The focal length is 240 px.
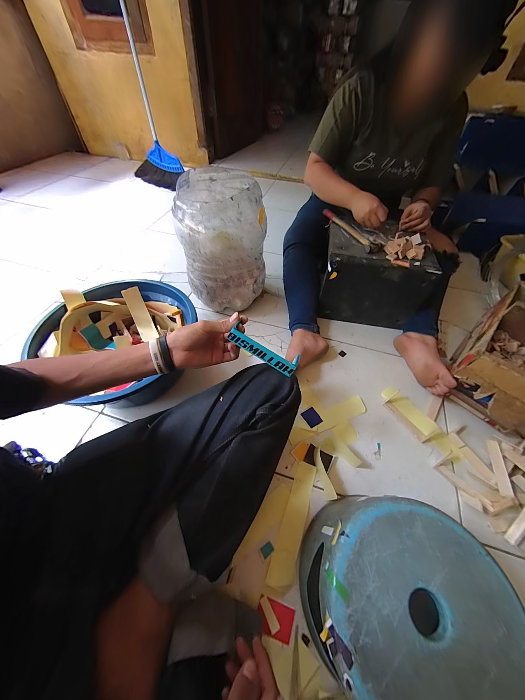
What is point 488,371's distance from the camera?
0.490 metres

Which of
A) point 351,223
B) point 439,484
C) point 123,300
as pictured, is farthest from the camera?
point 351,223

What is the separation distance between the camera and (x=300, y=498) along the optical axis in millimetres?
471

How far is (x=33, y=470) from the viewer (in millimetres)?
335

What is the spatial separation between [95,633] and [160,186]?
1.725 m

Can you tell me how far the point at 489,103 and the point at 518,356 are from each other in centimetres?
121.7

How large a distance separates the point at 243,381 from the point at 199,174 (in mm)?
555

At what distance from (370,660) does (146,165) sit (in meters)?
2.016

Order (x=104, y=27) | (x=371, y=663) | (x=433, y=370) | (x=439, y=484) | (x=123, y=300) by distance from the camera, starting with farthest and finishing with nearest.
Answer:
(x=104, y=27)
(x=123, y=300)
(x=433, y=370)
(x=439, y=484)
(x=371, y=663)

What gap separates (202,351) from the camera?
0.389 meters

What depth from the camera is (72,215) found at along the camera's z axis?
1.229 m

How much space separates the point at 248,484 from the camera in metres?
0.406

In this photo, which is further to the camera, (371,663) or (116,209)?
(116,209)

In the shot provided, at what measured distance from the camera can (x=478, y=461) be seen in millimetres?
508

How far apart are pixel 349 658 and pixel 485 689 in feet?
0.450

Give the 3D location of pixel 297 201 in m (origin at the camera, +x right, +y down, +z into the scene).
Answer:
(0.193, -0.829, 1.327)

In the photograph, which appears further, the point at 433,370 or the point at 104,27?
the point at 104,27

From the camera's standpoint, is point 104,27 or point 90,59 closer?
point 104,27

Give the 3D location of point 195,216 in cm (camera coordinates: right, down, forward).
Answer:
(-15.2, -30.5, 54.4)

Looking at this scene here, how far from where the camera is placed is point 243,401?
415 millimetres

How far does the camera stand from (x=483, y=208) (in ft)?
3.089

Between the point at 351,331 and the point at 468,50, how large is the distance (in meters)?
0.630

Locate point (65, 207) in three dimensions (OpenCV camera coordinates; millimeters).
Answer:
(-1034, -748, 1248)
